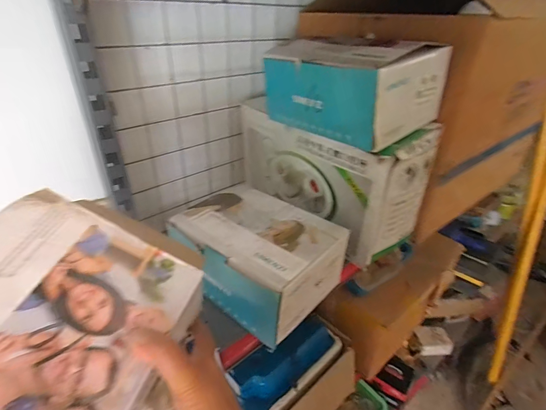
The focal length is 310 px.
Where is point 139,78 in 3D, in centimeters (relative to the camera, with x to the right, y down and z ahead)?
(-19.7, -18.6, 46.4)

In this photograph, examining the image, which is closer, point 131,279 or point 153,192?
point 131,279

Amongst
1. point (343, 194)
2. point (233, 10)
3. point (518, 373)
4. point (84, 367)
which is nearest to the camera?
point (84, 367)

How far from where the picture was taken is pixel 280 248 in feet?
1.256

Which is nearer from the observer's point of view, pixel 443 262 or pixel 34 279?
pixel 34 279

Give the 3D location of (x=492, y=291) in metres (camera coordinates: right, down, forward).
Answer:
(1.284, 0.505, 1.839)

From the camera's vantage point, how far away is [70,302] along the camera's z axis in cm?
22.9

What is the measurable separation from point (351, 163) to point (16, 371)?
1.324ft

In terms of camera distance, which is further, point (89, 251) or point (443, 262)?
point (443, 262)

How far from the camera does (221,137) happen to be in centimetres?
61.6

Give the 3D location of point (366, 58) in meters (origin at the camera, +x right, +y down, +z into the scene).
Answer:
(0.107, -0.168, 0.359)

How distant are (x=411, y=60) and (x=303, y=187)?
0.253 metres

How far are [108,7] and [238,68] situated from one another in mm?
231

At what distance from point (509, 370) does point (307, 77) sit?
5.767 ft

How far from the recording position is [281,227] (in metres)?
0.422

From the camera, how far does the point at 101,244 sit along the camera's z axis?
0.836 ft

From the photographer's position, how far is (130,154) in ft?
1.585

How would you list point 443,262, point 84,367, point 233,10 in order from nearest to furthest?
point 84,367
point 233,10
point 443,262

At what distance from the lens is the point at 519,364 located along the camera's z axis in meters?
1.480

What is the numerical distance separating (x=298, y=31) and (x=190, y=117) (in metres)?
0.286

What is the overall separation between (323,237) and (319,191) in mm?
125

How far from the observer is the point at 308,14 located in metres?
0.615

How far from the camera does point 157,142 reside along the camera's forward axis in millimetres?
524
